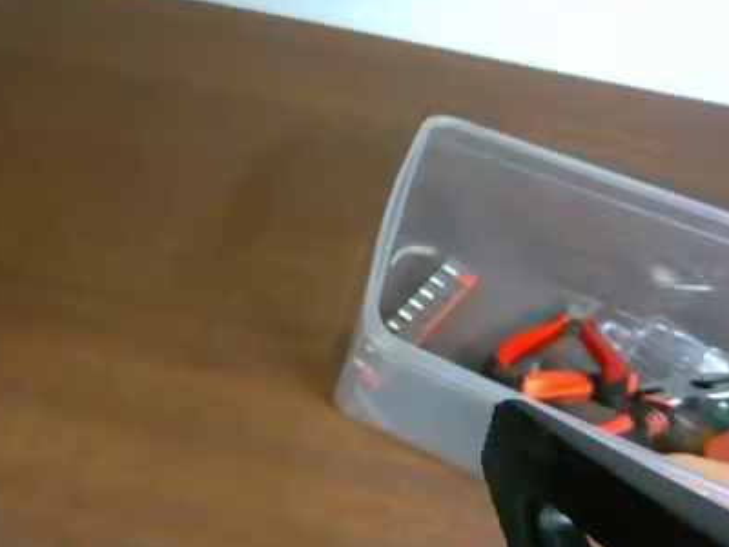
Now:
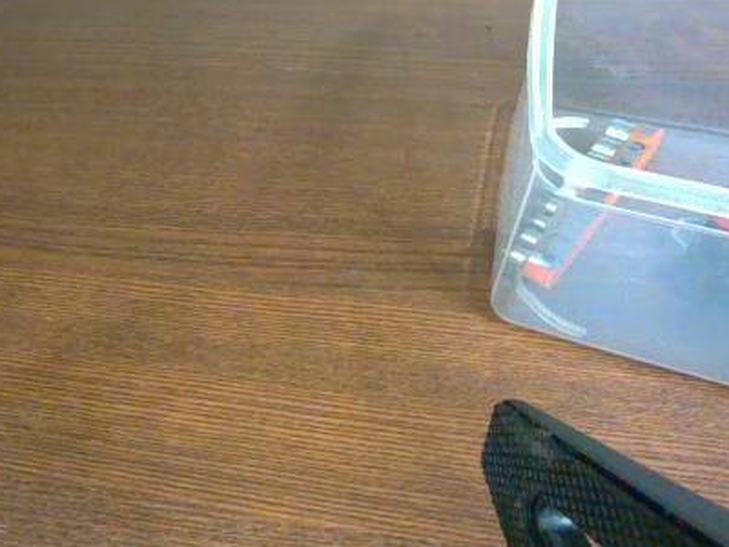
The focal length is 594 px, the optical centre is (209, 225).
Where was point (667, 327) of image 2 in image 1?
[441, 434]
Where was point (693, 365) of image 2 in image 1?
[457, 458]
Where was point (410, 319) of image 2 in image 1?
[277, 402]
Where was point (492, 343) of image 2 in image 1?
[332, 427]
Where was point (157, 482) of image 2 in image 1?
[76, 513]
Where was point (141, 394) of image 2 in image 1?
[69, 443]
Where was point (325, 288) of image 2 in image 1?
[218, 370]
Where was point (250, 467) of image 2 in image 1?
[145, 507]
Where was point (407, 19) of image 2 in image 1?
[320, 130]
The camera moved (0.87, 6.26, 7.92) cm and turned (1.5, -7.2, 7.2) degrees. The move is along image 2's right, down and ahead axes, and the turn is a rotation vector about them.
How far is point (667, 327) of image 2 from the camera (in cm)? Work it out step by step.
Same point in image 1: (441, 434)
Lens distortion: too large to triangulate
Depth by eye ≈ 21.1 cm
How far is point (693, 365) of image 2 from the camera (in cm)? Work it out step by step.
Same point in image 1: (457, 458)
Lens distortion: too large to triangulate
Depth by eye ≈ 22.1 cm
